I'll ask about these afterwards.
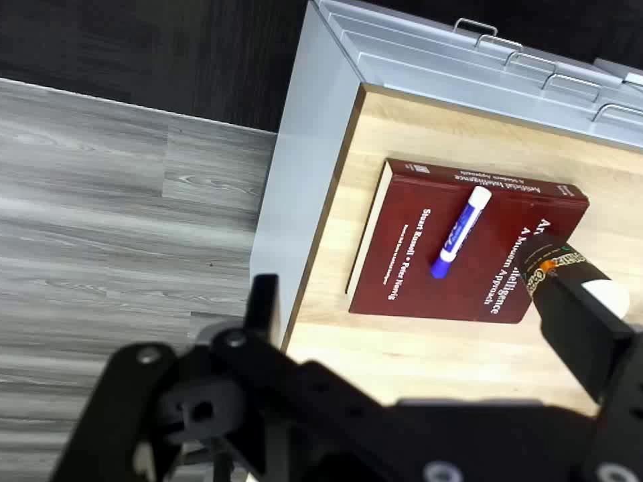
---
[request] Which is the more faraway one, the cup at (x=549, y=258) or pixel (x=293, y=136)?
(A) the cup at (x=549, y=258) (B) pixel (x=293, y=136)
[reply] (B) pixel (x=293, y=136)
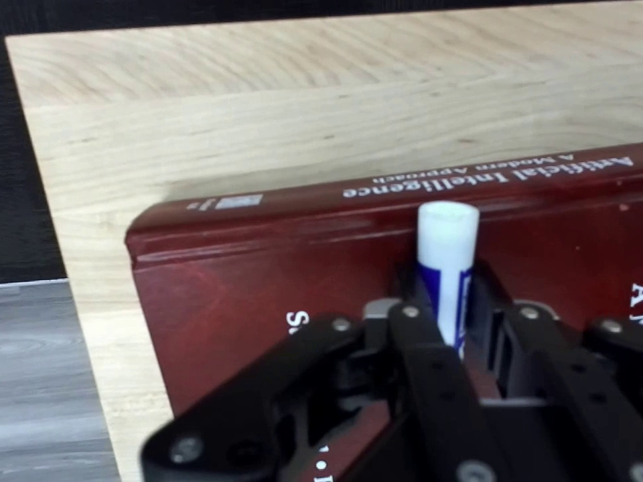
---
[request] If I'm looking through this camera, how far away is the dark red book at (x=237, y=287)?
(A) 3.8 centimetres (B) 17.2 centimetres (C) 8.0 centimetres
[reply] (B) 17.2 centimetres
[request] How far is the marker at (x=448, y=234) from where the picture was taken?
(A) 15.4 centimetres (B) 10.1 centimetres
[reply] (A) 15.4 centimetres
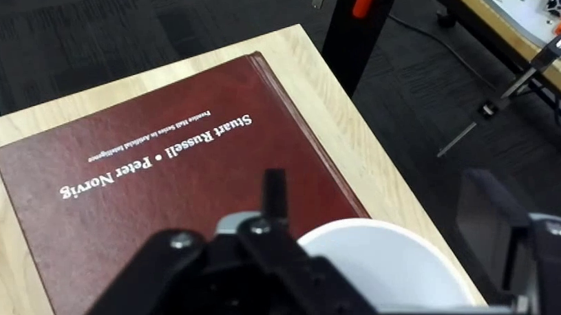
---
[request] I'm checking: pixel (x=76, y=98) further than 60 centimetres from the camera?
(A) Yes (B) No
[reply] (B) No
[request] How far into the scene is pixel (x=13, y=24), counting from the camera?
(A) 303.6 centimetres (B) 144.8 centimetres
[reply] (B) 144.8 centimetres
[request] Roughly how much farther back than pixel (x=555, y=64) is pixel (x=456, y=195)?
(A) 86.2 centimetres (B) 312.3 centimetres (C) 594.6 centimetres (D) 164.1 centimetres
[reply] (A) 86.2 centimetres
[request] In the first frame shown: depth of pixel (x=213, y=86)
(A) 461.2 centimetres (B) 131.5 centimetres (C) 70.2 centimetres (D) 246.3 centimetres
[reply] (B) 131.5 centimetres
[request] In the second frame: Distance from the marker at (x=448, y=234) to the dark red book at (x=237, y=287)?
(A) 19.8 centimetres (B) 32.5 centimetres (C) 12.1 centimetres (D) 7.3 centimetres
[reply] (D) 7.3 centimetres
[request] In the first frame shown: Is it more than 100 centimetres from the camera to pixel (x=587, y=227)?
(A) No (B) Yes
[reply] (A) No
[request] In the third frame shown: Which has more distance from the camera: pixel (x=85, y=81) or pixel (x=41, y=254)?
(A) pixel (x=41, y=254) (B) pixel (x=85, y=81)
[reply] (B) pixel (x=85, y=81)
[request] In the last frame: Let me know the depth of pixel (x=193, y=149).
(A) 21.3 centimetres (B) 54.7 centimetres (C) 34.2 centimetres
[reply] (C) 34.2 centimetres
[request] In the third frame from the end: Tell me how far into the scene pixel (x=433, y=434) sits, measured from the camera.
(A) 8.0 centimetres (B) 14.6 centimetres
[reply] (A) 8.0 centimetres
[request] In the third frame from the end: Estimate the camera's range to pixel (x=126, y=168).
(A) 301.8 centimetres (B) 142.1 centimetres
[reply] (B) 142.1 centimetres
